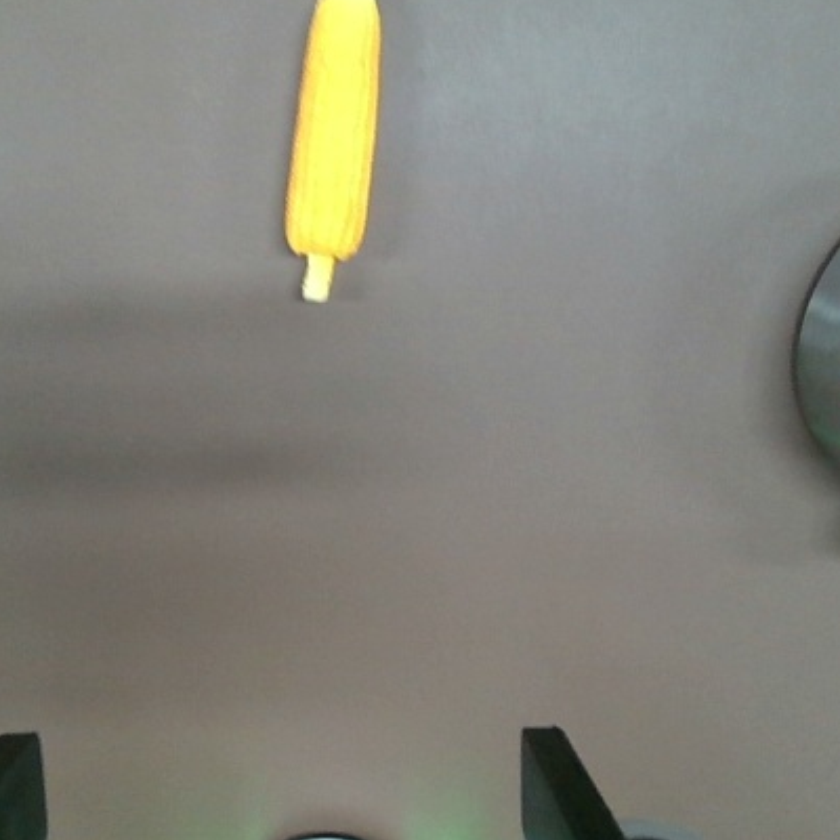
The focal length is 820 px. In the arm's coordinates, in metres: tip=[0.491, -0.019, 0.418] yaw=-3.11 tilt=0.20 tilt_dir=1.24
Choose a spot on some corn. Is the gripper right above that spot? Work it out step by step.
Corn: at (341, 78)
Where the gripper would land: (360, 349)
Error right in the picture ≈ -0.009 m
Error up in the picture ≈ 0.167 m
Picture right, in the arm's axes = (cos(yaw), sin(yaw)) = (cos(-3.11), sin(-3.11)) = (-1.000, -0.032)
Picture up, in the arm's axes = (-sin(yaw), cos(yaw)) = (0.032, -1.000)
Move = error right × picture right + error up × picture up = -0.009 × (-1.000, -0.032) + 0.167 × (0.032, -1.000) = (0.014, -0.167) m
Goal = tip + move = (0.491, -0.019) + (0.014, -0.167) = (0.505, -0.186) m
Length of the move = √(0.014² + (-0.167)²) = 0.168 m
Lined up (within 0.02 m)? 0.168 ≥ 0.02, so no
